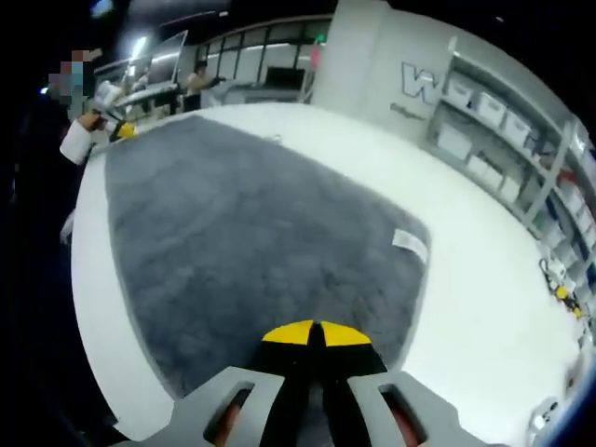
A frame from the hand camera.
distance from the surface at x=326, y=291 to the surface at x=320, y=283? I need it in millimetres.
8 millimeters.
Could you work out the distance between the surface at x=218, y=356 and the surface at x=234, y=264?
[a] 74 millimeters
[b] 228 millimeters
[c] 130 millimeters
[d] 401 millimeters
[a] 74 millimeters
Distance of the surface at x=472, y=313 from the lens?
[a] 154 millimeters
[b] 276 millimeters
[a] 154 millimeters
